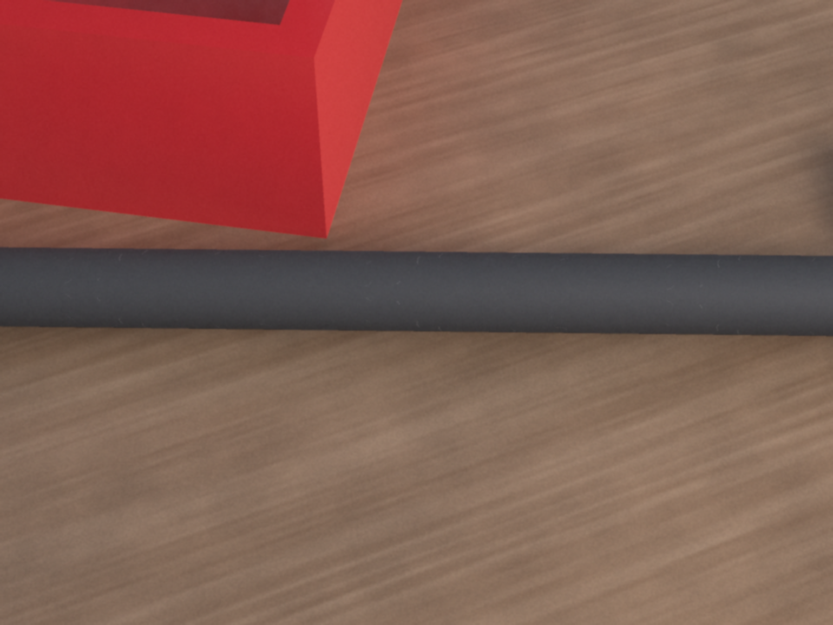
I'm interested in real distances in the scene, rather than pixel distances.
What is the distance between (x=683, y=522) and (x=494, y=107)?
189 mm

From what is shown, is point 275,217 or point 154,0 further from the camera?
point 154,0

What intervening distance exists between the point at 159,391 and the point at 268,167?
0.081 m

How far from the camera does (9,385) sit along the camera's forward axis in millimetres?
491

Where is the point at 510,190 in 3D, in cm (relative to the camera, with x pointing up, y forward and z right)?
(4.2, 54.9, 3.2)

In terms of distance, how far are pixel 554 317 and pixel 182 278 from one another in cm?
11.3

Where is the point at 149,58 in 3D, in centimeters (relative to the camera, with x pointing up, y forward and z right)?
(7.7, 49.1, -8.1)

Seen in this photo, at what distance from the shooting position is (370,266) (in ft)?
1.605

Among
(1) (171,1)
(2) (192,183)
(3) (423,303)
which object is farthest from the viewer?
(1) (171,1)

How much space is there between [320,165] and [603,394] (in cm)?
11.5

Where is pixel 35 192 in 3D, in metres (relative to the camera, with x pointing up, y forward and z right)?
(0.041, 0.544, -0.129)

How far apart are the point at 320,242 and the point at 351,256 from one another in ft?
0.140

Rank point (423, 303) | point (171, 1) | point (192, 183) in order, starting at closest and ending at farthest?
point (423, 303), point (192, 183), point (171, 1)

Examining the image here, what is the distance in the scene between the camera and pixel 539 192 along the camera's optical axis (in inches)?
21.60

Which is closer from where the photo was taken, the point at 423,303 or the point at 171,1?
the point at 423,303

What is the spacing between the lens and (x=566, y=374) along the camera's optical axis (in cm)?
49.2

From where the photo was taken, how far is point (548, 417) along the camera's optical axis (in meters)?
0.481

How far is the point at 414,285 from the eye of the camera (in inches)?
19.15

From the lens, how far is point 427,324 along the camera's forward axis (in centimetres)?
49.2

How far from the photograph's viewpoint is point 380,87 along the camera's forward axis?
0.588 metres

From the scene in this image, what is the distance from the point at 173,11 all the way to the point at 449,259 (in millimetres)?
189

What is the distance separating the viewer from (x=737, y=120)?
0.574 metres

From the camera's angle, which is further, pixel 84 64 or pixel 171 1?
pixel 171 1
